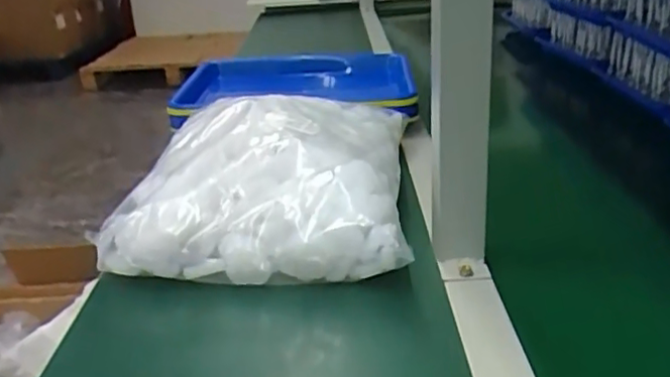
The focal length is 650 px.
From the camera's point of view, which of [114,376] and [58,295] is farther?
[58,295]

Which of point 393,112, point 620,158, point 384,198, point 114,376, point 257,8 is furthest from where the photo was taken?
point 257,8

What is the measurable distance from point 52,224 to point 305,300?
1694 millimetres

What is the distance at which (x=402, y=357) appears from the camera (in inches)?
17.72

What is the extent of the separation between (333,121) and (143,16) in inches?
85.64

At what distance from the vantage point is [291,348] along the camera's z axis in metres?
0.471

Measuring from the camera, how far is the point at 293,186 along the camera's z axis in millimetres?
552

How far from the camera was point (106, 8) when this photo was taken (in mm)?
2675

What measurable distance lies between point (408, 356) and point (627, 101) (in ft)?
2.480

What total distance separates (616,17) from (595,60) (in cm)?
7.8

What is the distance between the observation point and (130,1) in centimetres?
255.9

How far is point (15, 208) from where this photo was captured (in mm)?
2030

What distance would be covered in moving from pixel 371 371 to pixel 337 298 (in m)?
0.086

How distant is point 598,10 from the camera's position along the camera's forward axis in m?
1.158

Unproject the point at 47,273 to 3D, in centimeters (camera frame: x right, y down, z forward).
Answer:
(-48.4, 14.4, 109.0)

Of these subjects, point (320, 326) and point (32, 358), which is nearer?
point (320, 326)

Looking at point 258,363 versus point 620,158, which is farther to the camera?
point 620,158

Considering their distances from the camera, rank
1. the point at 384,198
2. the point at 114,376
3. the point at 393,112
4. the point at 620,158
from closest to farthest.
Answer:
the point at 114,376 → the point at 384,198 → the point at 393,112 → the point at 620,158

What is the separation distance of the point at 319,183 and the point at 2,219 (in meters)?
1.770

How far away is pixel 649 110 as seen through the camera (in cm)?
95.0

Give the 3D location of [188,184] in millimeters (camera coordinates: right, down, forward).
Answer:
(-127, -3, 560)

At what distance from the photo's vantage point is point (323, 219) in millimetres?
523

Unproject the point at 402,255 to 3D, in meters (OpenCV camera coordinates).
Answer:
(0.053, 0.053, 0.509)
